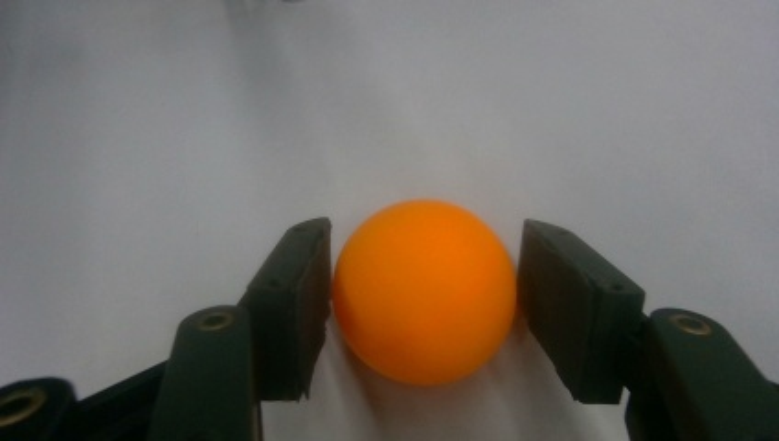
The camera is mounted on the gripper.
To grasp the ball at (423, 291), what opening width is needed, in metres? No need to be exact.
0.03 metres.
